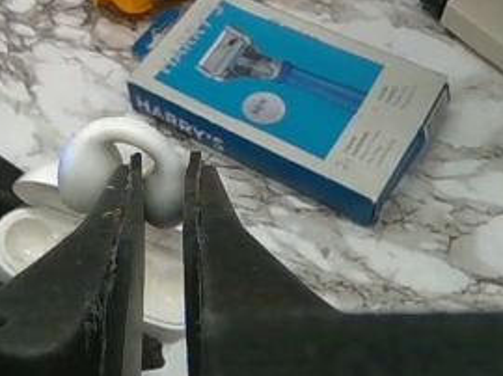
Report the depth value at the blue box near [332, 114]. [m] 0.481 m
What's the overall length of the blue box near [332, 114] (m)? 0.195 m
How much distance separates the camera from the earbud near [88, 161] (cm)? 14.9 cm
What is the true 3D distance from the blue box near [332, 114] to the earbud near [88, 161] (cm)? 35.0 cm
